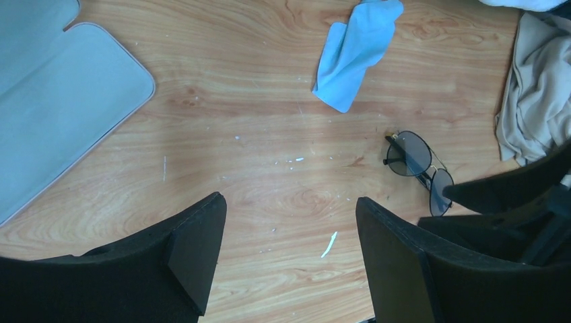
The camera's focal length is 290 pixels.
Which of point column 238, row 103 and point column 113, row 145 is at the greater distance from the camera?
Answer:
point column 238, row 103
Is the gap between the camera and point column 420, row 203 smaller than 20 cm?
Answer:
nope
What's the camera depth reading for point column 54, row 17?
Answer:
about 21.2 cm
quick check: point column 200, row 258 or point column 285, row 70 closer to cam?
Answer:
point column 200, row 258
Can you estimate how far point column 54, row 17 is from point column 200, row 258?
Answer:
about 22.3 cm
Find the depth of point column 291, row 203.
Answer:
about 31.1 cm
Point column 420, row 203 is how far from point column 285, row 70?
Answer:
about 24.9 cm
